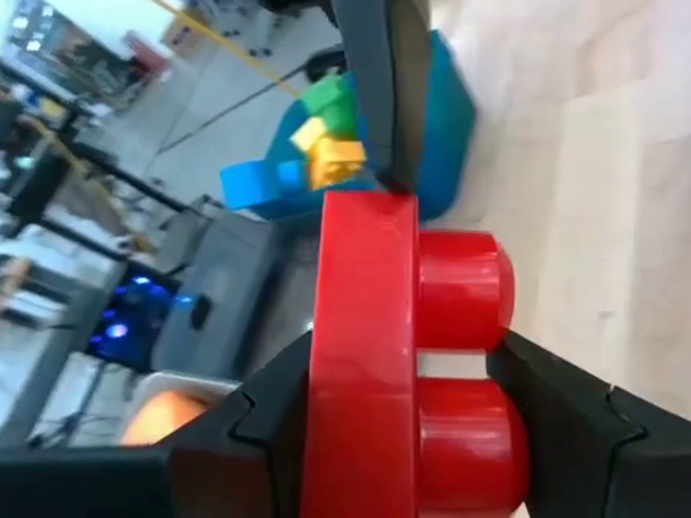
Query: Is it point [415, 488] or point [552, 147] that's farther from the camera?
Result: point [552, 147]
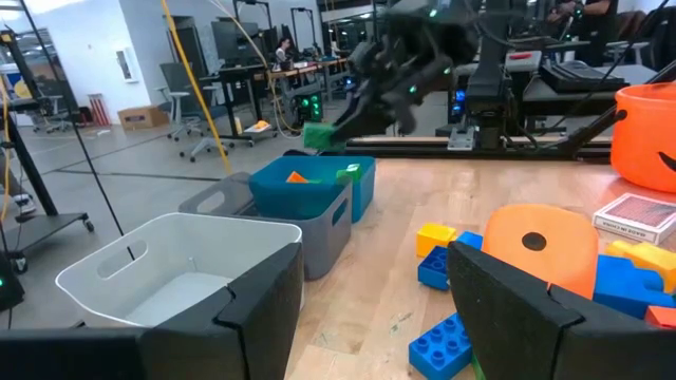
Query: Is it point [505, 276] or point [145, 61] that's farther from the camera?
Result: point [145, 61]
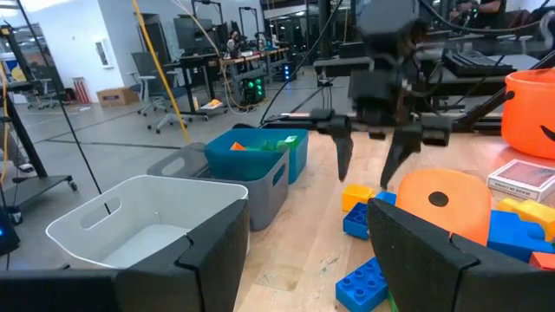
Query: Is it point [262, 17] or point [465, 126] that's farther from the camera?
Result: point [262, 17]
